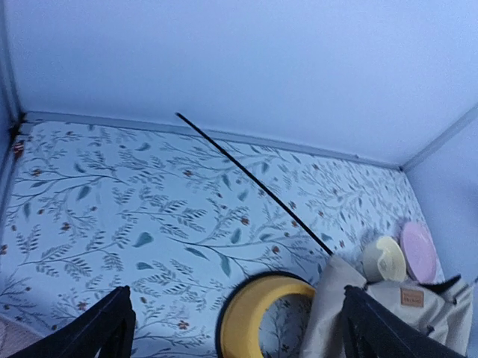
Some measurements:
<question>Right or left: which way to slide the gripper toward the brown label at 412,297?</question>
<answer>right</answer>
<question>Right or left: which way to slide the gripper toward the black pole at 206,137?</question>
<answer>left</answer>
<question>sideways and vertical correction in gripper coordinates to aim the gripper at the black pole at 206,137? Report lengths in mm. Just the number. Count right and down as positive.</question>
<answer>-61, 58</answer>
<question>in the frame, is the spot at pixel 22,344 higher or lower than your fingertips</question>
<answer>lower</answer>
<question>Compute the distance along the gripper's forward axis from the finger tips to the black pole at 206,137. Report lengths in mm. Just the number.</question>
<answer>417</answer>
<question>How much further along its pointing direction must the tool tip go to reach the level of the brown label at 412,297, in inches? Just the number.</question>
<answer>5.7</answer>
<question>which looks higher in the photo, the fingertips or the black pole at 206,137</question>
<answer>the black pole at 206,137</answer>
